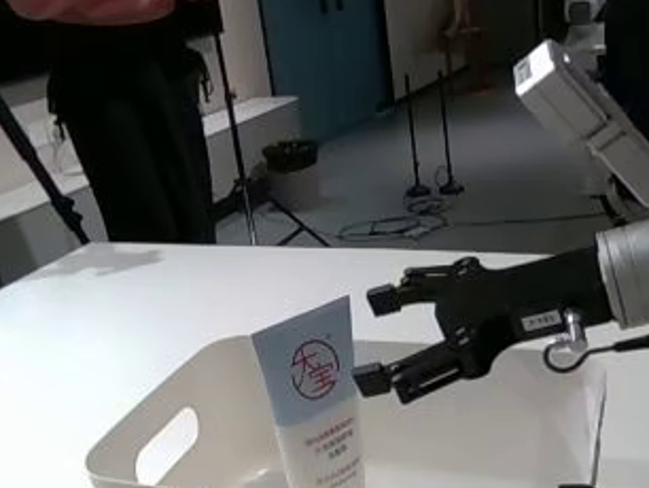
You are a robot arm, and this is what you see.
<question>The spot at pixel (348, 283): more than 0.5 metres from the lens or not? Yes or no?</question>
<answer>Yes.</answer>
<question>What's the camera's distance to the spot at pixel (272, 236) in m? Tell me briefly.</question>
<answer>Its depth is about 3.23 metres.</answer>
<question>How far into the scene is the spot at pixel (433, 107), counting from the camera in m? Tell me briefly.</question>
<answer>Roughly 5.16 metres.</answer>
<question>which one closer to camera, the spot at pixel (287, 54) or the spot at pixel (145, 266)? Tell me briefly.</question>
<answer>The spot at pixel (145, 266) is closer.</answer>
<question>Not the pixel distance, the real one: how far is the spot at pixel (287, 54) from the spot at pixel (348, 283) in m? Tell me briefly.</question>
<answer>They're about 3.28 metres apart.</answer>
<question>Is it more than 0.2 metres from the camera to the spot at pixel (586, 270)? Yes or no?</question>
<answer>Yes.</answer>
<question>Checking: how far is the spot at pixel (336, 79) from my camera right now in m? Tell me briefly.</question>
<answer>4.59 metres.</answer>
